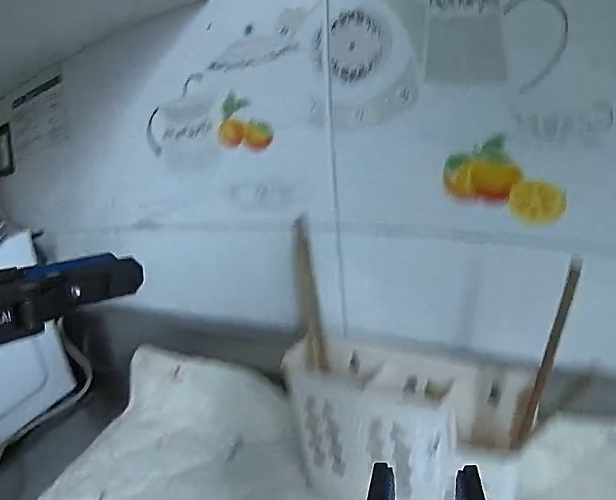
Where in the image do you see a cream utensil holder, and how far from the camera (in cm)? Answer "absent" if you can't see it.
Answer: (373, 429), 33 cm
depth of the surface at (380, 374)
Give it in cm. Round it.
Answer: 39 cm
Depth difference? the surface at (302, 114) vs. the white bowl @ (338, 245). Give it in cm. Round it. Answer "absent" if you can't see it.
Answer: absent
What distance is the surface at (384, 52) from the camera at? Give it in cm. Round it.
Answer: 38 cm
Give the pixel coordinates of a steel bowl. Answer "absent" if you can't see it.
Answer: absent
